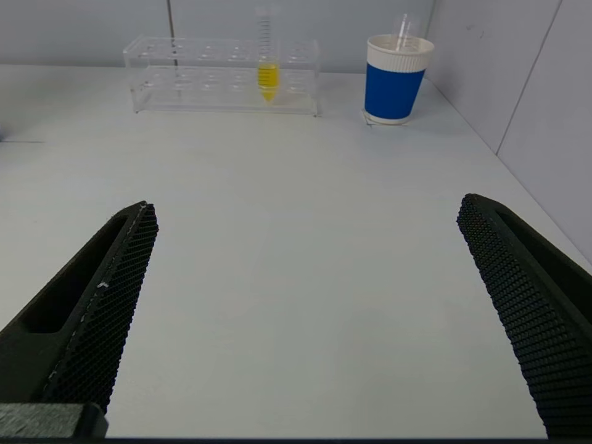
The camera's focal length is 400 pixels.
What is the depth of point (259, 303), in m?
0.272
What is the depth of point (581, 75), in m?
0.325
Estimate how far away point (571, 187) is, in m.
0.335
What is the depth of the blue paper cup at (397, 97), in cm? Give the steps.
Actual span ≈ 8.9 cm
Edges: (396, 124), (400, 51)
Span in the image = √((400 - 396)² + (124 - 51)²) = 73 px
Distance = focal length · actual span / span in the image = 400 · 8.9 / 73 = 48.8 cm
